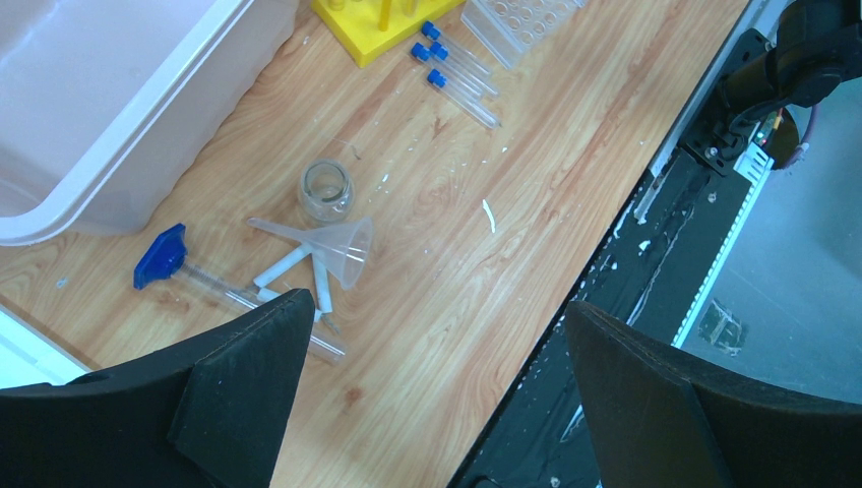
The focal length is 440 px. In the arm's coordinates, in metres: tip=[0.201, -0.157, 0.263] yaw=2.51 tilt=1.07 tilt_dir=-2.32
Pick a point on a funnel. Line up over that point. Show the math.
Funnel: at (341, 247)
Spot straight below the gripper: (381, 319)
Offset right in the picture ~ -0.039 m
Offset up in the picture ~ 0.057 m
Picture right, in the arm's axes = (cos(yaw), sin(yaw)) = (cos(2.51), sin(2.51)) = (-0.807, 0.590)
Picture up, in the arm's axes = (-sin(yaw), cos(yaw)) = (-0.590, -0.807)
Move = offset right * picture right + offset up * picture up = -0.039 * (-0.807, 0.590) + 0.057 * (-0.590, -0.807) = (-0.002, -0.069) m
New position = tip + move = (0.201, -0.157) + (-0.002, -0.069) = (0.199, -0.226) m
Length of the move = sqrt((-0.002)**2 + (-0.069)**2) = 0.069 m
Already lined up (within 0.02 m)? 0.069 >= 0.02, so no
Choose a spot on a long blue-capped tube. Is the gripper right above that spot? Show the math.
Long blue-capped tube: at (162, 257)
Spot straight below the gripper: (381, 319)
Offset right in the picture ~ -0.167 m
Offset up in the picture ~ 0.039 m
Picture right, in the arm's axes = (cos(yaw), sin(yaw)) = (cos(2.51), sin(2.51)) = (-0.807, 0.590)
Picture up, in the arm's axes = (-sin(yaw), cos(yaw)) = (-0.590, -0.807)
Move = offset right * picture right + offset up * picture up = -0.167 * (-0.807, 0.590) + 0.039 * (-0.590, -0.807) = (0.112, -0.130) m
New position = tip + move = (0.201, -0.157) + (0.112, -0.130) = (0.313, -0.287) m
Length of the move = sqrt(0.112**2 + (-0.130)**2) = 0.172 m
Lined up (within 0.02 m)? 0.172 >= 0.02, so no
